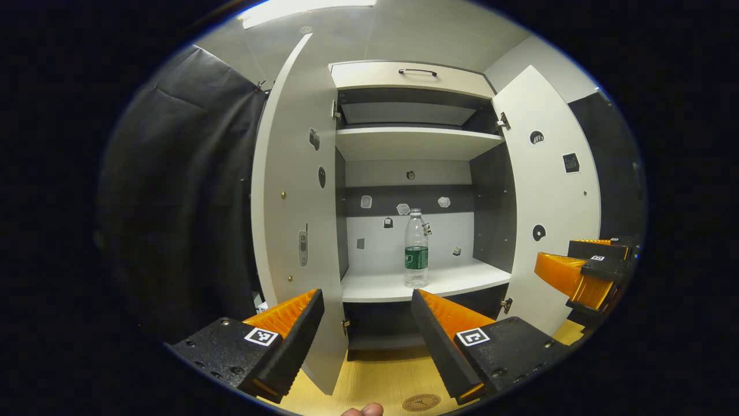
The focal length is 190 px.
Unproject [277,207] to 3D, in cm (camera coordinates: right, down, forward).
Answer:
(-8.3, -0.3, 15.5)

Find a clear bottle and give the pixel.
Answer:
[416,249]

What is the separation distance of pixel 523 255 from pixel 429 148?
0.45 m

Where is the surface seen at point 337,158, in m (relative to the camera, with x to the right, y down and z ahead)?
(-0.089, -0.169, 0.505)

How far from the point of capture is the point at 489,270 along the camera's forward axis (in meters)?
0.46

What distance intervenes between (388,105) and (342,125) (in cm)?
16.8

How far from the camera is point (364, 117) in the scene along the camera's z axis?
598mm

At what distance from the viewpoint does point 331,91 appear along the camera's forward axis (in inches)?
13.26

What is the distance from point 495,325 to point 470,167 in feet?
2.36

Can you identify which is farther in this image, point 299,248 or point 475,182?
point 475,182

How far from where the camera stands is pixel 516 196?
14.36 inches

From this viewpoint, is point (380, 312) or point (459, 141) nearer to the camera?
point (459, 141)

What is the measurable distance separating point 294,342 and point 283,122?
0.21 m

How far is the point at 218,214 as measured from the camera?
50.8 centimetres

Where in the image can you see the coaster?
(421, 402)

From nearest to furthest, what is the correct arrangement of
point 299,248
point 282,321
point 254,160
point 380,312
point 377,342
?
point 282,321 → point 254,160 → point 299,248 → point 377,342 → point 380,312

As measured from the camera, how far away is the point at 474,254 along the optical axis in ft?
2.03

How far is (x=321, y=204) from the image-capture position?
0.961 ft

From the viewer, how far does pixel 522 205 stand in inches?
13.33
